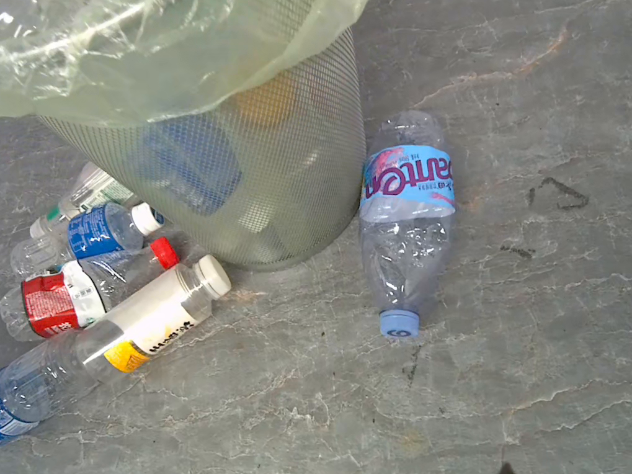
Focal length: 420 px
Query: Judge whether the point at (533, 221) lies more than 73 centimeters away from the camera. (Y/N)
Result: N
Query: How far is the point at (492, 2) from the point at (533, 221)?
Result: about 27.3 centimeters
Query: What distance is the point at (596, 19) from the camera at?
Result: about 46.4 centimeters
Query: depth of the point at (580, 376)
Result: about 32.4 centimeters
